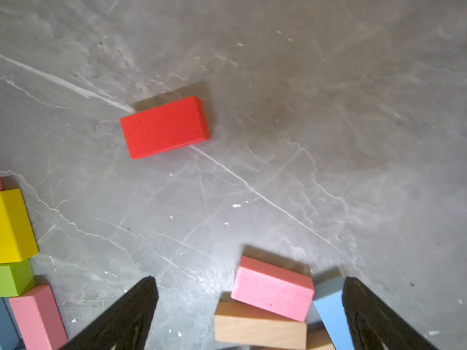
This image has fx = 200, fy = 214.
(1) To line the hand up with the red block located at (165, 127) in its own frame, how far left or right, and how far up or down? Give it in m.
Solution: Left 0.060 meters / up 0.053 meters.
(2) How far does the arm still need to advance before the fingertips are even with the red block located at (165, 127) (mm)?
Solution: 81 millimeters.
